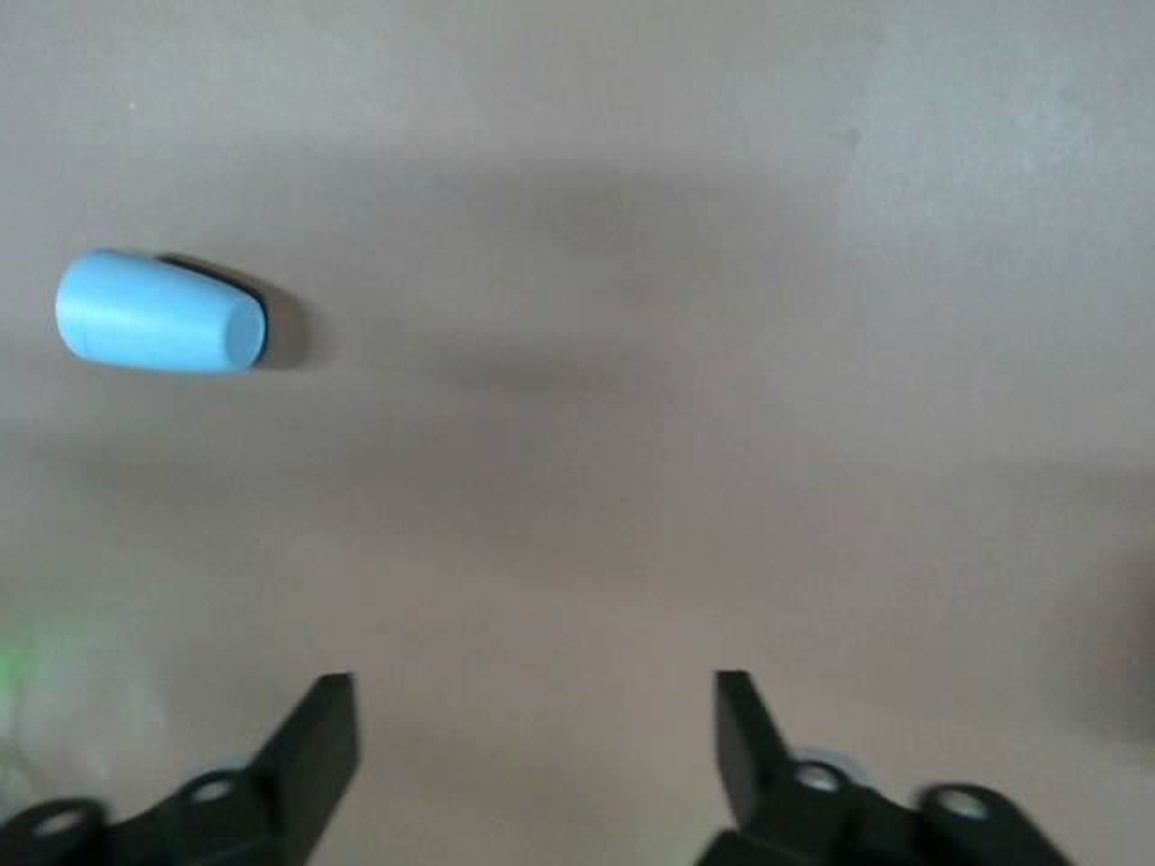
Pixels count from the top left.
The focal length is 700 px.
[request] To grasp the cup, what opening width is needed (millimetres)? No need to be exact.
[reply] 82
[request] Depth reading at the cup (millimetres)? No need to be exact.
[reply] 446
